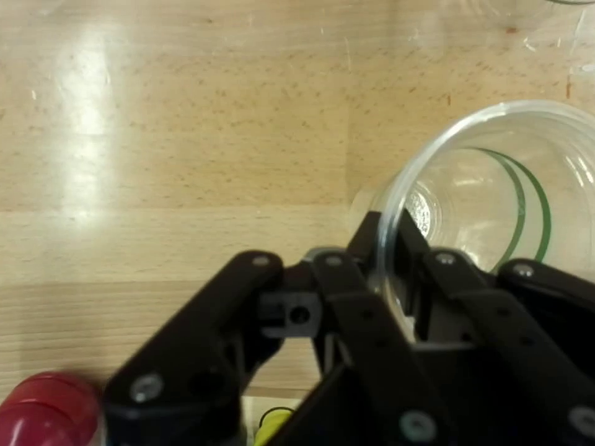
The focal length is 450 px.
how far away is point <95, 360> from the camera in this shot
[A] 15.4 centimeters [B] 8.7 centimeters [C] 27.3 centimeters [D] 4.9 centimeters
C
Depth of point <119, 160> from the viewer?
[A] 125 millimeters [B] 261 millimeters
B
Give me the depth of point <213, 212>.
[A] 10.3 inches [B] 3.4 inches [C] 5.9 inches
A
